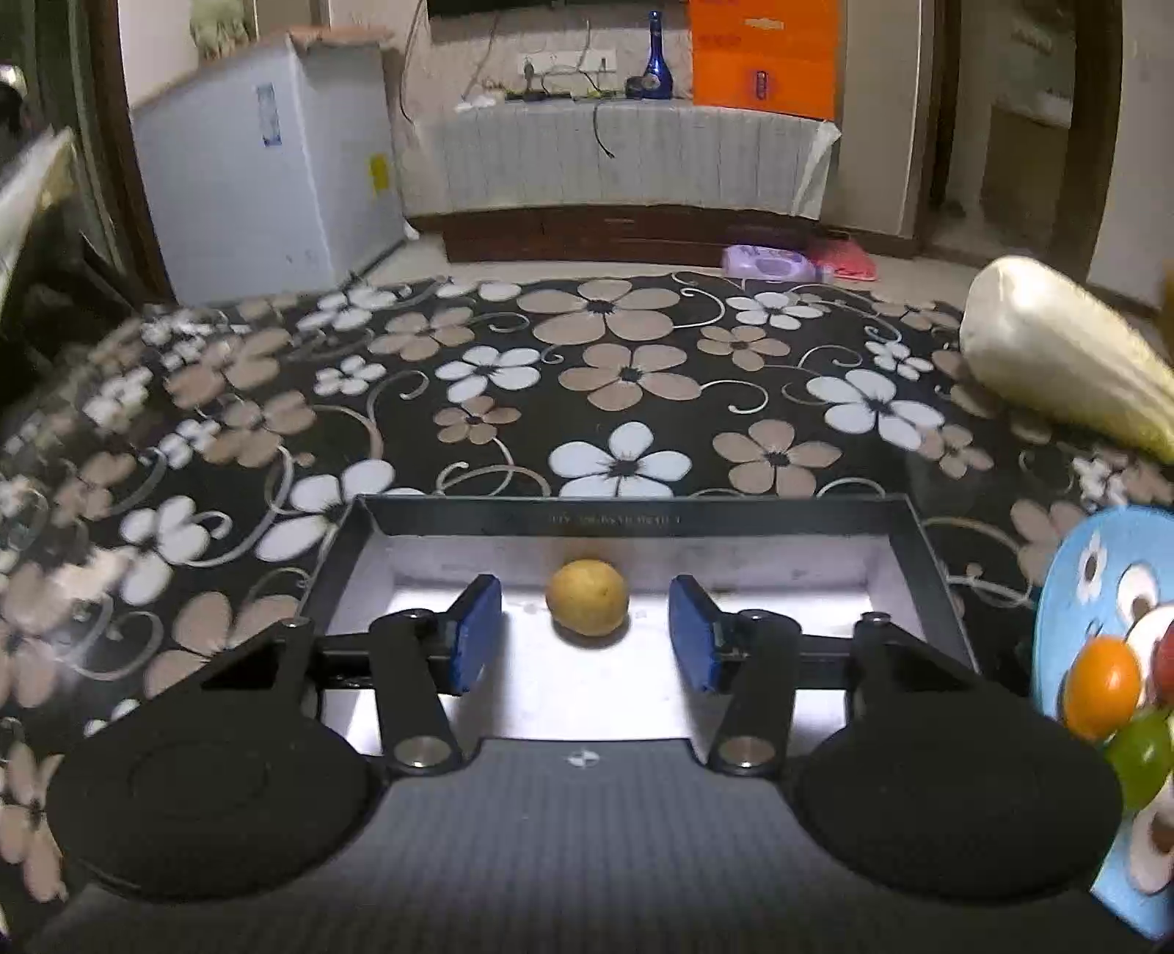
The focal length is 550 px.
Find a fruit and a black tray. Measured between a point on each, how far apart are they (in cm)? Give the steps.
Fruit: at (587, 607), depth ≈ 15.1 cm
Black tray: at (917, 557), depth ≈ 13.5 cm
Offset in the image plane ≈ 9.6 cm
Depth offset = 15.1 - 13.5 = 1.6 cm
Total distance = √(offset in the image plane² + depth offset²) = √(9.6² + 1.6²) = 9.7 cm
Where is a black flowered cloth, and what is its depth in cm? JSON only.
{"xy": [601, 383], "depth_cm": 28.3}
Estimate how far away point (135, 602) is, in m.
0.176
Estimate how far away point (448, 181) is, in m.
1.508
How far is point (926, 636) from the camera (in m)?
0.123
